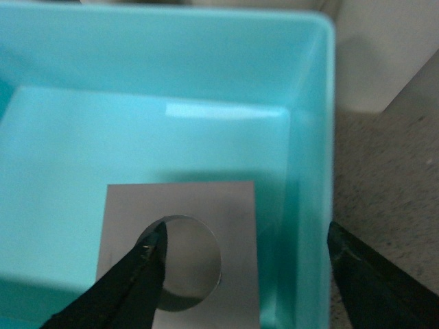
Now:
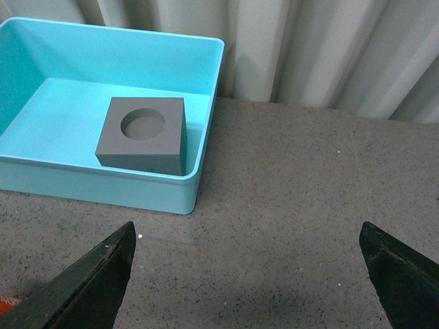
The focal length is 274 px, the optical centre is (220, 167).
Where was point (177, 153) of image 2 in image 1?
out of view
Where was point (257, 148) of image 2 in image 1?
[378, 224]
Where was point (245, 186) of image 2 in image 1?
hidden
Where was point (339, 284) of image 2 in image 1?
out of view
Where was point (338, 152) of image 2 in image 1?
out of view
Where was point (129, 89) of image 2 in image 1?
[146, 101]
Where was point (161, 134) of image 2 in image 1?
[216, 295]
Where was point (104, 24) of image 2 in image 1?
out of view
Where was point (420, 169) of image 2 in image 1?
out of view
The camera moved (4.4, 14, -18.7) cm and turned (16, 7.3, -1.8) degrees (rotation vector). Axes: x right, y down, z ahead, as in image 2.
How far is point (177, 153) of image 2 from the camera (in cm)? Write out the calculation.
Same point in image 1: out of view, so can't triangulate
Estimated depth ~ 28.8 cm
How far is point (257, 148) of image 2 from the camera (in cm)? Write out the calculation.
Same point in image 1: (378, 224)
Lens distortion: small
Without the rotation = (378, 224) rotated by (-16, -7.3, 1.8) degrees = (345, 309)
Parallax in y = 309 - 148 = 161 px
Pixels from centre = 309 - 167 = 142 px
Depth = (focal length * move down - pixels from centre * move ahead) / parallax = (274 * 14 - 142 * (-18.7)) / 161 = (3836 - (-2655.4)) / 161 = 6491.4 / 161 = 40.3 cm
